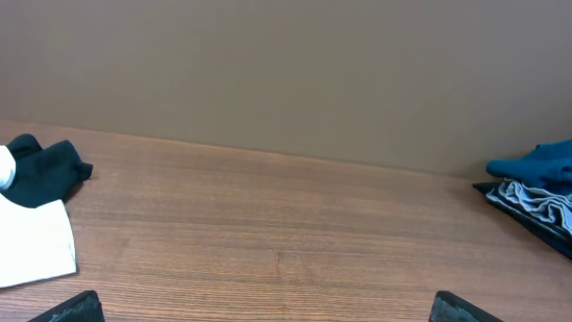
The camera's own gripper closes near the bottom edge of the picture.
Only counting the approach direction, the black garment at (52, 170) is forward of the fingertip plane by 312 millimetres.
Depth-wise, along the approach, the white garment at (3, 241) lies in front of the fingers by 184 millimetres.
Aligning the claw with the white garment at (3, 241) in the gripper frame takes 245 millimetres left and 107 millimetres down.
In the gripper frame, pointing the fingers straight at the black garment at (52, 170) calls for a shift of 270 millimetres left and 91 millimetres down.
